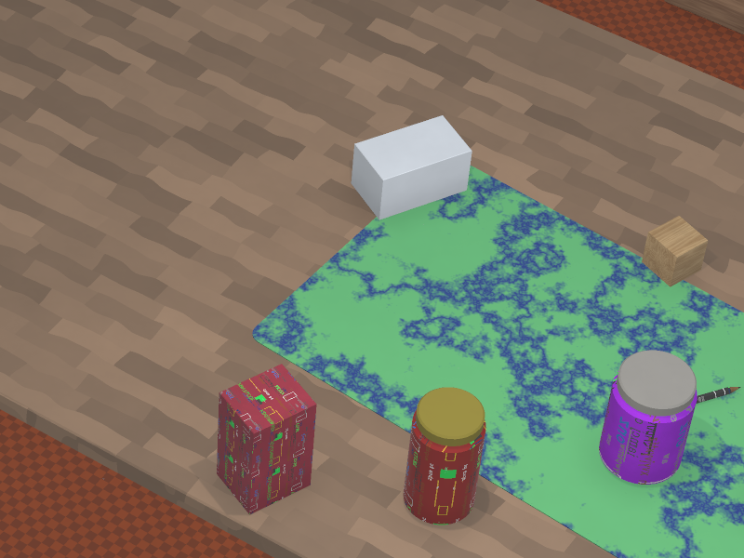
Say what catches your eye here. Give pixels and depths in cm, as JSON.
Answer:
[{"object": "jar", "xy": [445, 456], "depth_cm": 230.1}, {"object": "box", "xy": [411, 166], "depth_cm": 266.7}]

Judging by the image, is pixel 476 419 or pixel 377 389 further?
pixel 377 389

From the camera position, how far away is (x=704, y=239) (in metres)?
2.640

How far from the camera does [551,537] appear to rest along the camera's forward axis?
238.7 cm

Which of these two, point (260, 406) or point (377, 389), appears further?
point (377, 389)

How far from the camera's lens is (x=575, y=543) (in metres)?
2.383

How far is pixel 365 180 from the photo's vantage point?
106.03 inches

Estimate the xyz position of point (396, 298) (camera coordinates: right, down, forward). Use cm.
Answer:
(2.8, 2.3, 260.8)

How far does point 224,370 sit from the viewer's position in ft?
8.256

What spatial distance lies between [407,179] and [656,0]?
1722 mm

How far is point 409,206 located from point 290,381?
0.435m

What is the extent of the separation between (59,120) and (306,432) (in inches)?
25.21

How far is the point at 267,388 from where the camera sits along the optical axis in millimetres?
2328

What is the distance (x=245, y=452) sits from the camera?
7.616ft

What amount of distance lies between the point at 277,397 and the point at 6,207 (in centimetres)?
52.1

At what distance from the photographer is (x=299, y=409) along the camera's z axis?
2.311m

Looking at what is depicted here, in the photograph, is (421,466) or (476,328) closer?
(421,466)

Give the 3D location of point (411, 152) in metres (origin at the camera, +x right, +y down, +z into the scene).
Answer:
(0.046, -0.147, 2.684)
